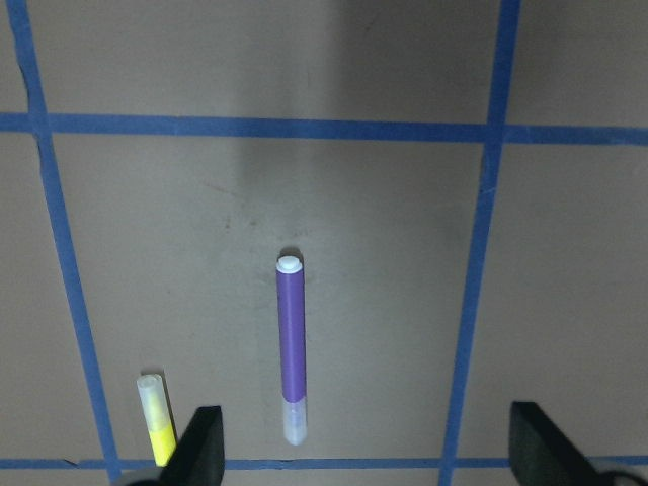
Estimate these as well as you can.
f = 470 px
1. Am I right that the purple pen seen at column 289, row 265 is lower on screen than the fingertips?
no
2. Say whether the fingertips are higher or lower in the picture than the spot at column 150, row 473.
higher
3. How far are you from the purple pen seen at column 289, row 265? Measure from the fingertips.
119 millimeters
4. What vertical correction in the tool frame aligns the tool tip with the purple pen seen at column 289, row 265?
34 millimeters up
